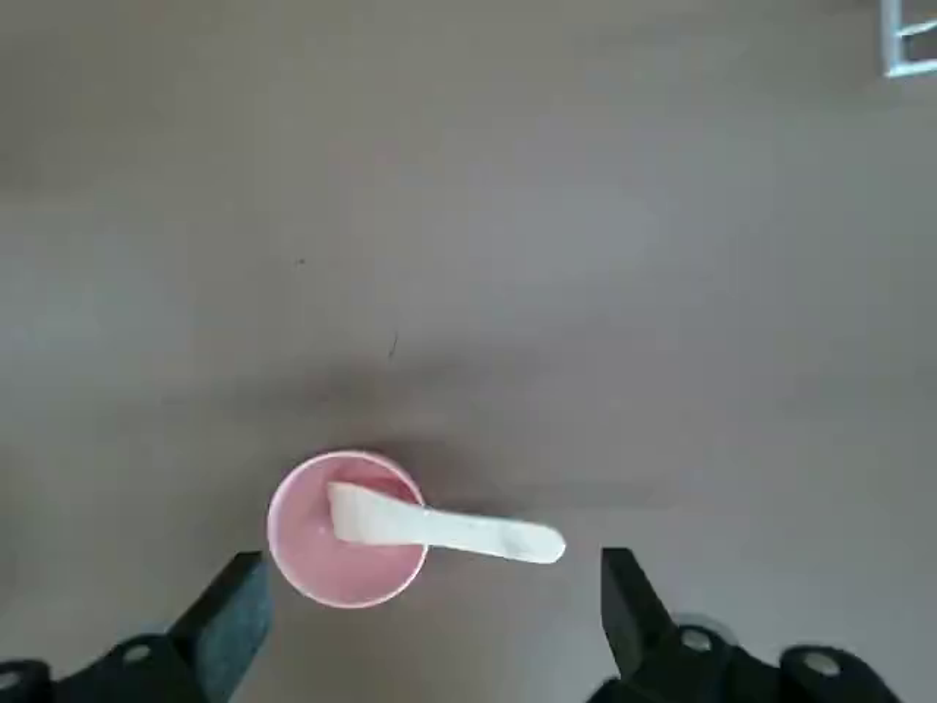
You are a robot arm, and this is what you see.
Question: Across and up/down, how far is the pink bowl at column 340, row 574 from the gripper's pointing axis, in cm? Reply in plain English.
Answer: To line the gripper up with the pink bowl at column 340, row 574 in its own frame, it should move 9.4 centimetres left and 15.0 centimetres down.

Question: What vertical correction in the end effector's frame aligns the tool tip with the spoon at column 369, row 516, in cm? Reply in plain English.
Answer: The gripper's vertical error to the spoon at column 369, row 516, expressed in its own frame, is 10.6 centimetres down.

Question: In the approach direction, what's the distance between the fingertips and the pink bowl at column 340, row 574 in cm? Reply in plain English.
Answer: Only counting the approach direction, the pink bowl is forward of the fingertip plane by 27.0 centimetres.

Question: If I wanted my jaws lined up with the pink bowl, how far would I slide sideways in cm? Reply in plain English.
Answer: The left-right offset of the pink bowl with respect to the end effector is 9.4 centimetres left.

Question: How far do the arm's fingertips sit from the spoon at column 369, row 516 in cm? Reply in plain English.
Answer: From the end effector fingertips to the spoon it is 30.6 centimetres.

